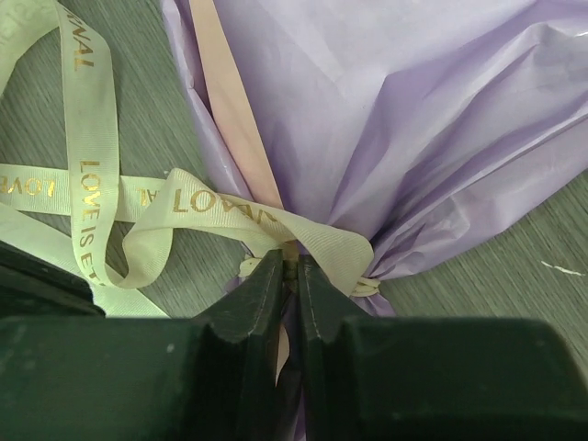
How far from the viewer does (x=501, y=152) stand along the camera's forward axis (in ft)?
0.468

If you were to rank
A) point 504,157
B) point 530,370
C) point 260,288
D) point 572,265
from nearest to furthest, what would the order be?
point 530,370 < point 260,288 < point 504,157 < point 572,265

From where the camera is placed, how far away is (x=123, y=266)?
192mm

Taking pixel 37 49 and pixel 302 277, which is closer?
pixel 302 277

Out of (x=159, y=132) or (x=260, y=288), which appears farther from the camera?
(x=159, y=132)

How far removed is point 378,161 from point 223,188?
2.61 inches

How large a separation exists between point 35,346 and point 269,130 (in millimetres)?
176

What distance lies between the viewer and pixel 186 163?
0.646 feet

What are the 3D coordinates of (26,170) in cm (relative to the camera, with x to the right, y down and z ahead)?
(-14.9, -2.8, 19.7)

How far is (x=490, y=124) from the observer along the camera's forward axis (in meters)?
0.143

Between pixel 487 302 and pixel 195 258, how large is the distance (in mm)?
156

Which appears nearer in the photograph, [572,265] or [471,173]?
[471,173]

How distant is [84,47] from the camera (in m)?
0.198

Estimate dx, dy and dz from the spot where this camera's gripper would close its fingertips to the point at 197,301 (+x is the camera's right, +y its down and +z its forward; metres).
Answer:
(-0.049, 0.025, 0.040)

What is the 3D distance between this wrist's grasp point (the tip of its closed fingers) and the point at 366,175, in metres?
0.050

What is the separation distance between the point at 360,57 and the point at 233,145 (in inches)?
3.63

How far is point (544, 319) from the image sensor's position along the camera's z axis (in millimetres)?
186

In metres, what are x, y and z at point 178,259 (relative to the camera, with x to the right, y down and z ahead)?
(-0.062, 0.021, 0.192)

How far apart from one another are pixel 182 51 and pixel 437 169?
119 millimetres

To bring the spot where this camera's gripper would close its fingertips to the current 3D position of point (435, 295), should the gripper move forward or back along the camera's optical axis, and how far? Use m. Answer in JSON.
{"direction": "forward", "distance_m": 0.039}

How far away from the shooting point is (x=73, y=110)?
195 mm

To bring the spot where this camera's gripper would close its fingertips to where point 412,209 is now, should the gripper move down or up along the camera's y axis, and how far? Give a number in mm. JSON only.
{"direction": "up", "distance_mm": 22}

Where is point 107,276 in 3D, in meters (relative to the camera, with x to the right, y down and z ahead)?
(-0.093, 0.028, 0.176)

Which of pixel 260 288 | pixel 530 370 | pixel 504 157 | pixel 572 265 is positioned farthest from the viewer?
pixel 572 265

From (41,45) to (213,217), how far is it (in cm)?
16.6

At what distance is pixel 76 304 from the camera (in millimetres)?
96

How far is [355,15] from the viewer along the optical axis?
7.57 inches
